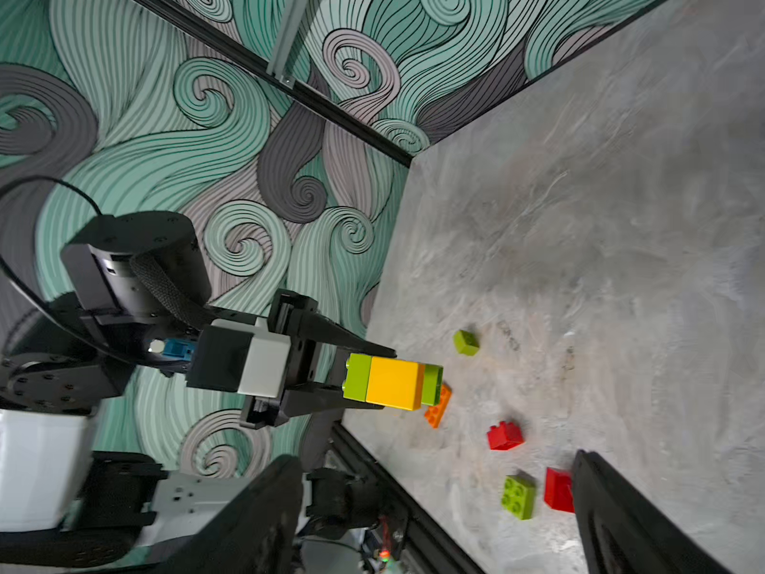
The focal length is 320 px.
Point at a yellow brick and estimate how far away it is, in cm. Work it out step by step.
Location: (397, 377)
Edge pixels: (369, 380), (422, 387)
Span in the image = √((422 - 369)² + (387 - 380)²) = 53 px
True span ≈ 4.1 cm
Distance = focal length × true span / span in the image = 320 × 4.1 / 53 = 24.8 cm
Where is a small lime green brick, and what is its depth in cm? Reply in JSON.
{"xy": [518, 495], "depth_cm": 37.0}
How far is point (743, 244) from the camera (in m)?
0.281
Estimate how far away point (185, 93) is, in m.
0.700
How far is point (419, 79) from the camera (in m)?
0.703
